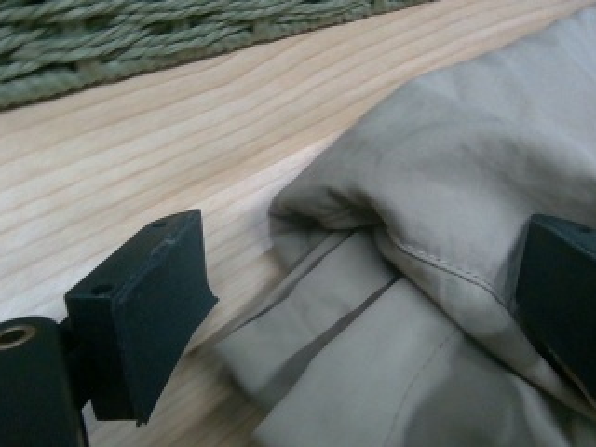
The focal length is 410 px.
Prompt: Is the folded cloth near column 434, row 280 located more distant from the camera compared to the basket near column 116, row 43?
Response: No

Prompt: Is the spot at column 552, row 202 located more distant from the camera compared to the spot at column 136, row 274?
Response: Yes

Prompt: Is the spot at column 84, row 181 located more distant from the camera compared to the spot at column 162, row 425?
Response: Yes

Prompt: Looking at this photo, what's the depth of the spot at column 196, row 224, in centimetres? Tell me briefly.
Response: The distance between the lens and the spot at column 196, row 224 is 9.0 cm.

